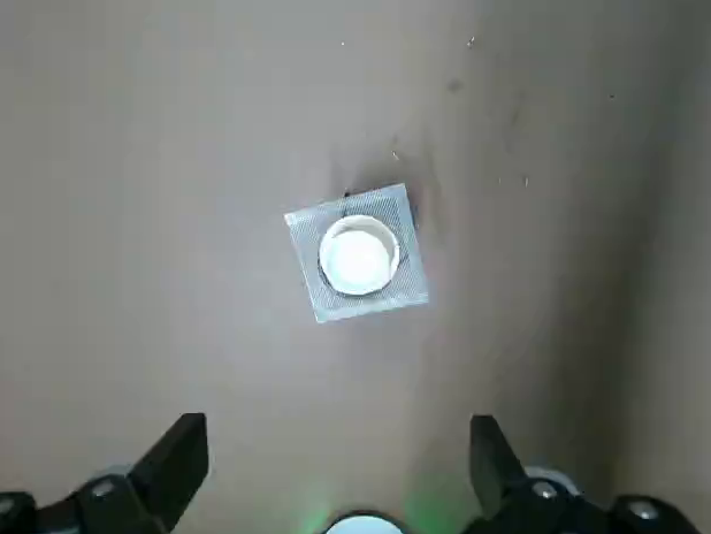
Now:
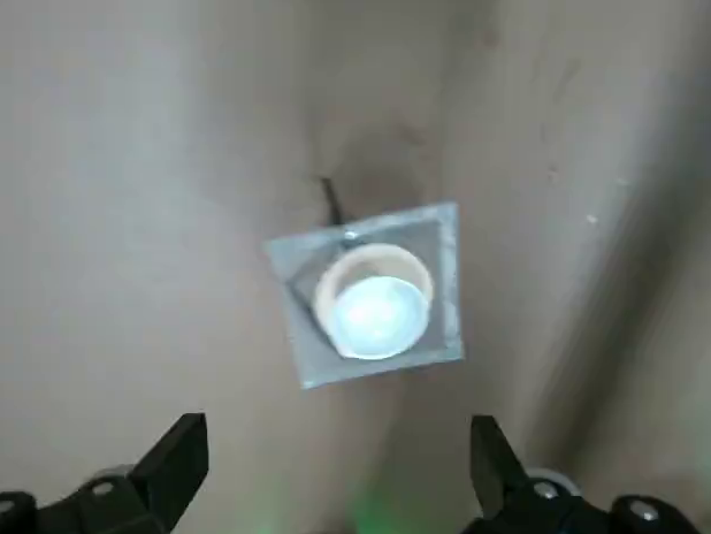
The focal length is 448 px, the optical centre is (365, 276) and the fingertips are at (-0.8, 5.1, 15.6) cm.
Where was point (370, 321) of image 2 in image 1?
[351, 266]
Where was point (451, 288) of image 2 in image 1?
[413, 248]
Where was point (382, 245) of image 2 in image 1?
[359, 216]
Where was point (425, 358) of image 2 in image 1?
[400, 300]
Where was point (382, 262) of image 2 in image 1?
[359, 226]
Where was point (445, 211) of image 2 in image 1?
[400, 189]
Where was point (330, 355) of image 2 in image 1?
[331, 295]
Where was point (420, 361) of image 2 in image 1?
[396, 303]
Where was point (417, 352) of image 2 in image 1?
[391, 294]
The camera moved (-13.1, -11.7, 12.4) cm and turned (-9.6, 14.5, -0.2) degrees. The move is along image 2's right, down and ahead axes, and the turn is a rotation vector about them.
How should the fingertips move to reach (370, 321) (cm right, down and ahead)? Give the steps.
Match in image 1: (351, 266)
Lens distortion: small
With the camera's turn undone = (351, 266) rotated by (9.6, -14.5, 0.2) degrees = (233, 187)
Disparity in x = 233 - 370 = -137 px
Pixels from centre = 233 - 365 = -132 px
Depth = (focal length × move right - pixels from centre × move ahead) / disparity = (448 × (-13.1) - (-132) × 12.4) / (-137) = (-5868.8 - (-1636.8)) / (-137) = -4232 / (-137) = 30.9 cm
Right of the camera = (x - centre x) × depth / focal length = (370 - 365) × 30.9 / 448 = 0.3 cm
Down from the camera = (y - centre y) × depth / focal length = (321 - 276) × 30.9 / 448 = 3.1 cm
From the fingertips = (right, down, depth) - fingertips = (0.3, 3.1, 30.9) - (-0.8, 5.1, 15.6) = (1.1, -2.0, 15.3) cm
Between the fingers? no
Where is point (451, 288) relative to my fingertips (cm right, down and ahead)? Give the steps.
Match in image 1: (413, 248)
Lens distortion: small
With the camera's turn undone = (413, 248) rotated by (9.6, -14.5, 0.2) degrees = (299, 170)
Disparity in x = 299 - 451 = -152 px
Pixels from centre = 299 - 365 = -66 px
Depth = (focal length × move right - pixels from centre × move ahead) / disparity = (448 × (-13.1) - (-66) × 12.4) / (-152) = (-5868.8 - (-818.4)) / (-152) = -5050.4 / (-152) = 33.2 cm
Right of the camera = (x - centre x) × depth / focal length = (451 - 365) × 33.2 / 448 = 6.4 cm
Down from the camera = (y - centre y) × depth / focal length = (288 - 276) × 33.2 / 448 = 0.9 cm
From the fingertips = (right, down, depth) - fingertips = (6.4, 0.9, 33.2) - (-0.8, 5.1, 15.6) = (7.2, -4.2, 17.6) cm
Between the fingers? no
